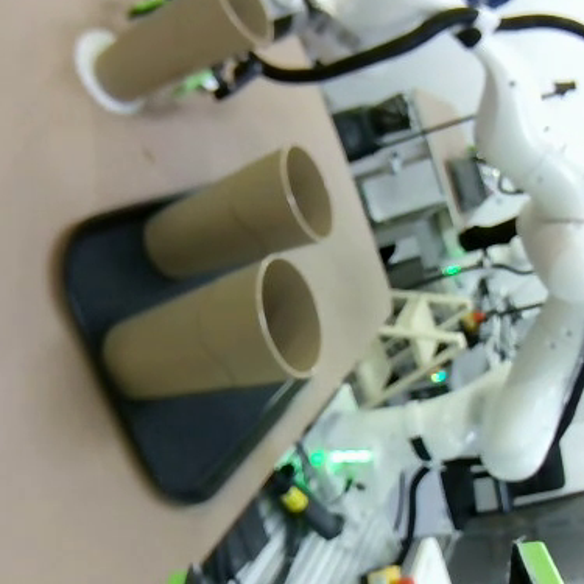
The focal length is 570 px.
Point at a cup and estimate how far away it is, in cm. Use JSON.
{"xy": [268, 209], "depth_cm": 42.6}
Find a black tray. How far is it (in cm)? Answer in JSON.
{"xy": [192, 439], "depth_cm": 50.8}
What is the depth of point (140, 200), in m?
0.504
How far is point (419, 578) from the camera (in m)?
1.190
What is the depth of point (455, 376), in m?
2.794
